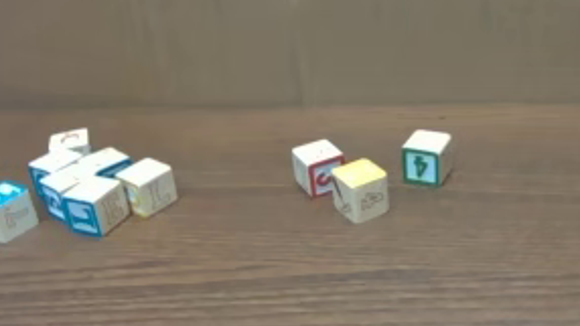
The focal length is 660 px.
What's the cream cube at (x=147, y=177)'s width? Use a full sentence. The breadth of the cream cube at (x=147, y=177) is about 3.6 cm.
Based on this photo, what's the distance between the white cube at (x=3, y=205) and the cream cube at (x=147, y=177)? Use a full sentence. The actual distance between the white cube at (x=3, y=205) and the cream cube at (x=147, y=177) is close to 9.9 cm.
